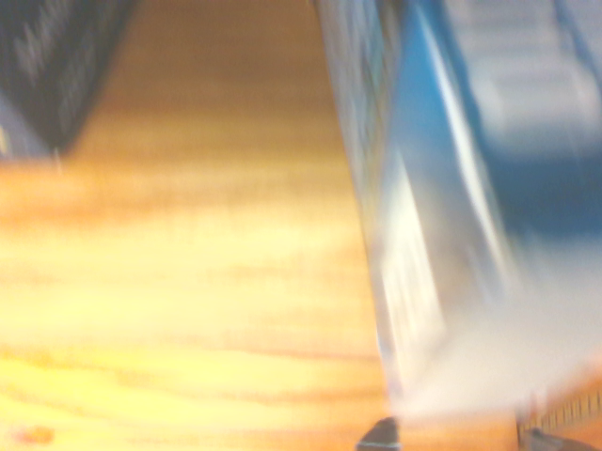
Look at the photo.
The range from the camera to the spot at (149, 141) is 0.17 metres.
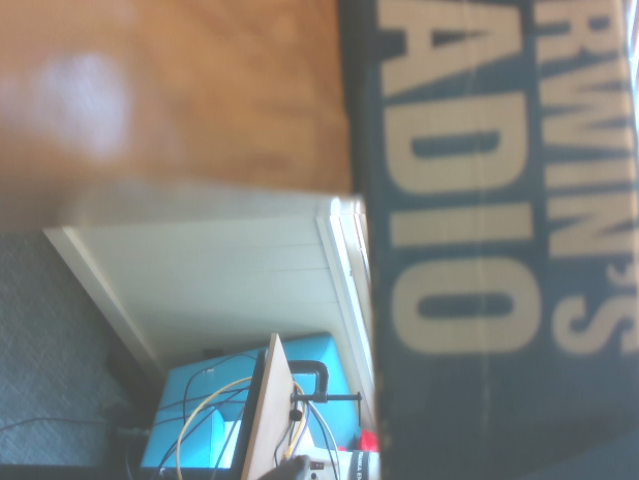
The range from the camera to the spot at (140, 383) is 2.29 metres.
